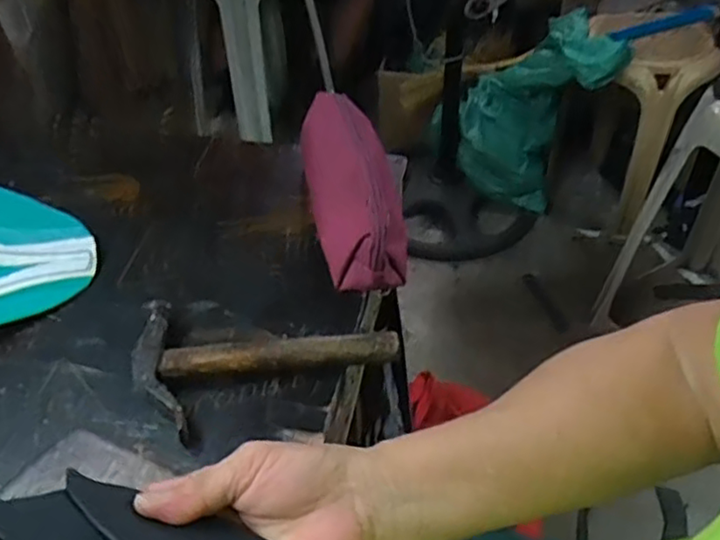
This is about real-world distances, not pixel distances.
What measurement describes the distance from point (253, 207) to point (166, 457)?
26.1 cm

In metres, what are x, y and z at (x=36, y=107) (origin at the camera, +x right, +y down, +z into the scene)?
(-1.013, -0.510, 2.086)

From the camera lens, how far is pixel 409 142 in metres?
1.924

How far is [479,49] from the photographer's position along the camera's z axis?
5.979 feet

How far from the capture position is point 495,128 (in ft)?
5.219

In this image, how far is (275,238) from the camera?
23.26 inches

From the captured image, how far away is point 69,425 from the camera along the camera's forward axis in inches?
17.93

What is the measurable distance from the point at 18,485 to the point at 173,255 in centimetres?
22.7

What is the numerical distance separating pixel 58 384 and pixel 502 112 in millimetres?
1290

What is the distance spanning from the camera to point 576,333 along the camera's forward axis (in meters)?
1.463

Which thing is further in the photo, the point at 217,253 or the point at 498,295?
the point at 498,295

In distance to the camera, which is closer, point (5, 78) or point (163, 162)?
point (163, 162)

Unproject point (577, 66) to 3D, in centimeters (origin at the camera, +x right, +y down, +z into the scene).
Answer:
(43.0, -40.2, 132.1)

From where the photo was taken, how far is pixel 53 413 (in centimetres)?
46.2

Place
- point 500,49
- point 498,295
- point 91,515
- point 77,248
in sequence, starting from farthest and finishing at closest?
point 500,49 → point 498,295 → point 77,248 → point 91,515

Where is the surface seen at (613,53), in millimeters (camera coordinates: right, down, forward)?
(487, -415, 1278)

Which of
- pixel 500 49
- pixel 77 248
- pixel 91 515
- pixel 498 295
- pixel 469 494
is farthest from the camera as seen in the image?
pixel 500 49

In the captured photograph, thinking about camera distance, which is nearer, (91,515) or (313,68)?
(91,515)

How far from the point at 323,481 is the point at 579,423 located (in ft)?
0.444

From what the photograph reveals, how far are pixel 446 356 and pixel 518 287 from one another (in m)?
0.263

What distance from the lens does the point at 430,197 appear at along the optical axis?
1.713 m

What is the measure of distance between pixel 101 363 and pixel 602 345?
13.68 inches

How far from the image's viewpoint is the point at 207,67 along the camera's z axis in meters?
2.055
